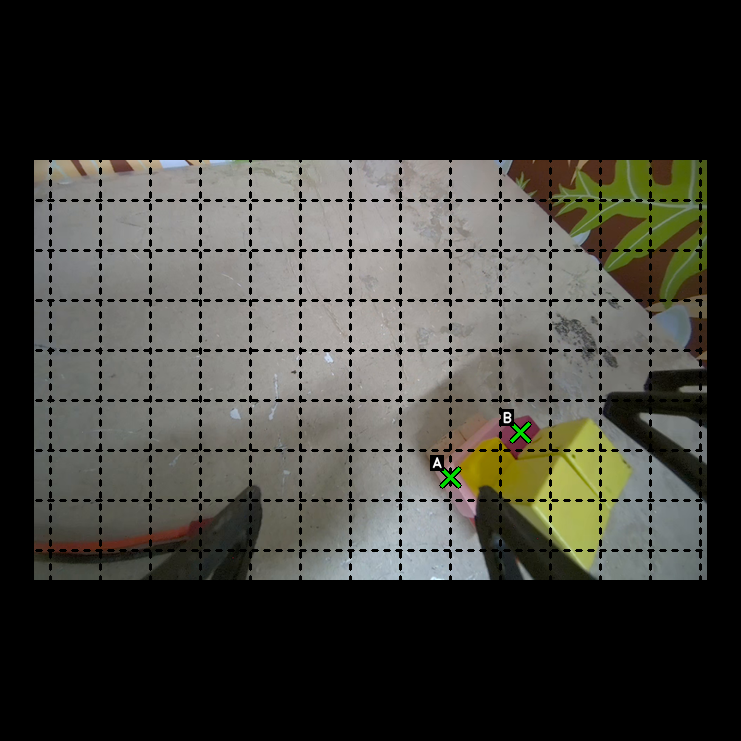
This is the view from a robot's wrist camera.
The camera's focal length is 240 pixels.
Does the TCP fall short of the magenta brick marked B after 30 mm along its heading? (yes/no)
yes
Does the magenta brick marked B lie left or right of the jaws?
right
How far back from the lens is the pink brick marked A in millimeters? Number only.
140
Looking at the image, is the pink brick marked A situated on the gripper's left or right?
right
